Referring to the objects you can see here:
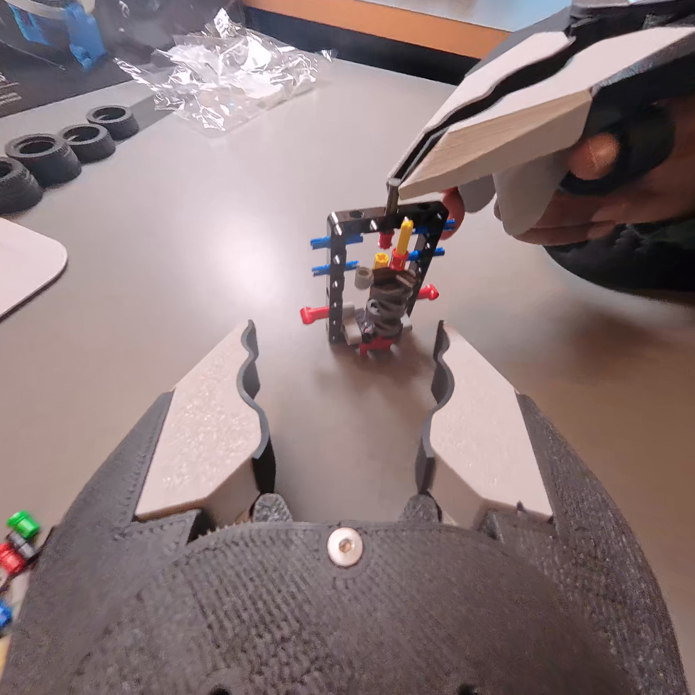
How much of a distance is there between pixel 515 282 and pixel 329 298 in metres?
0.172

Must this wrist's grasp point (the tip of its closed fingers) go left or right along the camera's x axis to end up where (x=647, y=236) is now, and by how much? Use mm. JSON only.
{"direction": "right", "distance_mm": 210}

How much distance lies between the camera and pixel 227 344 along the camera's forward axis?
110 millimetres

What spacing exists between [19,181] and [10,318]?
124 millimetres

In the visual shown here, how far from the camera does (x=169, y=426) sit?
0.253 ft

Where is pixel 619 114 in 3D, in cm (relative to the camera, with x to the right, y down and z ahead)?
(9.5, -8.1, 10.2)

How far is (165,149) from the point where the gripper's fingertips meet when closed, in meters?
0.302

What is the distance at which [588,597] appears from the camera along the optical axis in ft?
0.156

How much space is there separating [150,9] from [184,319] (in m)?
0.446

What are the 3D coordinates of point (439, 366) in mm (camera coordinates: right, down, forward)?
(32, 7, 102)

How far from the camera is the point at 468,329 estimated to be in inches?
8.22

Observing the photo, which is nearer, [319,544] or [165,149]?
[319,544]

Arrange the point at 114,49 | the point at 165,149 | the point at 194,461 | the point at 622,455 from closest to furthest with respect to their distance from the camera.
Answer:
the point at 194,461
the point at 622,455
the point at 165,149
the point at 114,49

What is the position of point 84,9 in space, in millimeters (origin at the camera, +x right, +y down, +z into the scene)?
(-282, -363, 313)

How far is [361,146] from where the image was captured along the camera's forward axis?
13.10 inches

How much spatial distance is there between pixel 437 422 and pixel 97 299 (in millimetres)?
232

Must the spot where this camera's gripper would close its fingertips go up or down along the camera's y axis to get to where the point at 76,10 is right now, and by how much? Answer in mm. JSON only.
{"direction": "up", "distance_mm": 342}

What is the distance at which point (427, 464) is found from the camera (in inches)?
2.89

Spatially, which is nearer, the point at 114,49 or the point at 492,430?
the point at 492,430

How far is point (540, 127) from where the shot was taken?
99mm

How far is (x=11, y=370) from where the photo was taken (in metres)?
0.166

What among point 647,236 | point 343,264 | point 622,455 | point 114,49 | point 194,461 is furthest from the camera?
point 114,49

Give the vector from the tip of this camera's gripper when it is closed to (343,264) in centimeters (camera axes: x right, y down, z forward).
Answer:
(-0.2, -2.4, -1.9)

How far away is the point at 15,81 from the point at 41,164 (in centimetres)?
16.3

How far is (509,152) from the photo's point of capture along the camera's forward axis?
0.105 m

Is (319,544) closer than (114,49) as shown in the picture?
Yes

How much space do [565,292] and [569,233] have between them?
3.29 inches
